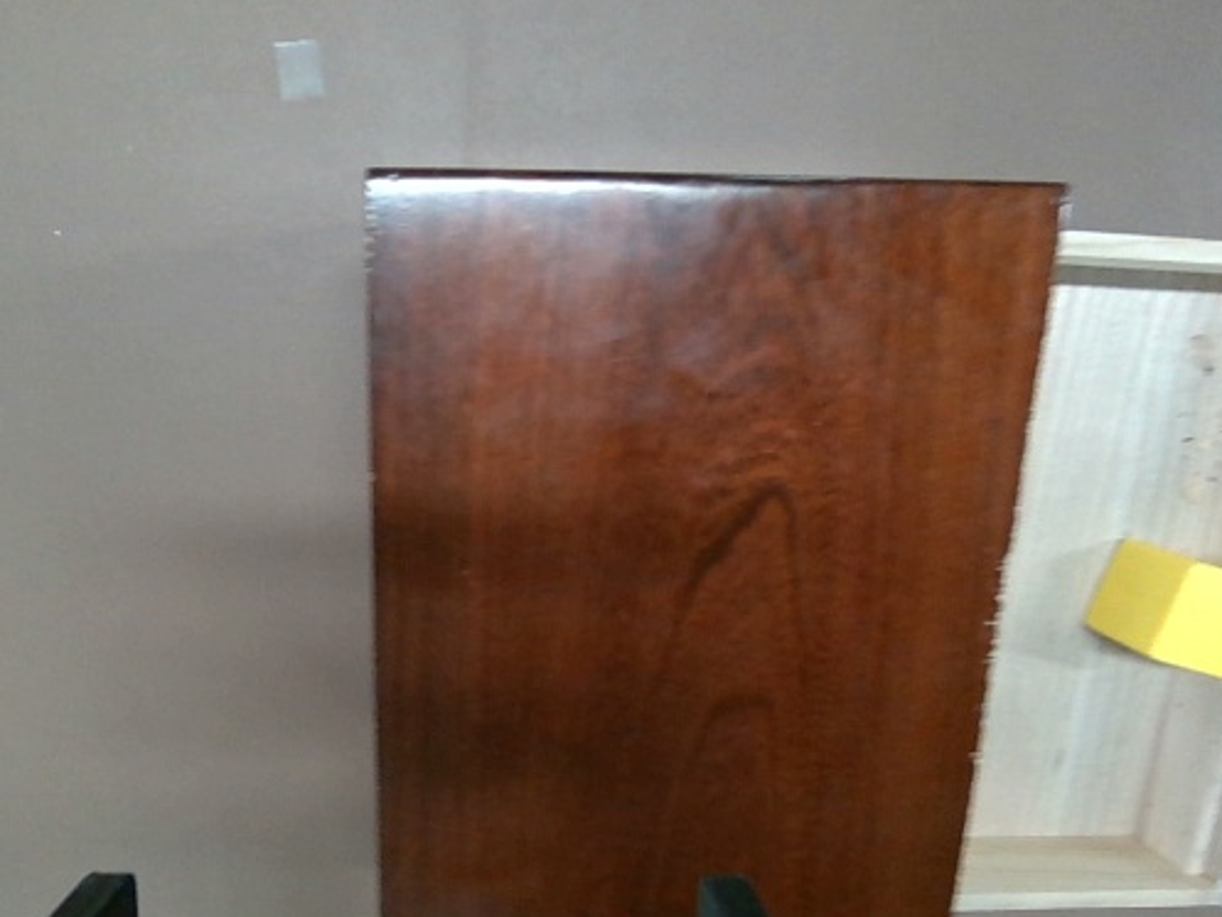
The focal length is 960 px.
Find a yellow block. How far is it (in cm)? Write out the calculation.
Position in the image: (1186, 610)
Endpoints: (1162, 659), (1194, 561)
Apparent size = √((1194 - 1162)² + (659 - 561)²) = 103 px
Physical size ≈ 4.8 cm
Distance from the camera = focal length · physical size / apparent size = 960 · 4.8 / 103 = 44.7 cm
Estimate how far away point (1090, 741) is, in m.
0.509
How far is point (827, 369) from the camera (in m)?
0.360
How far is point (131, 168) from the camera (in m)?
0.535
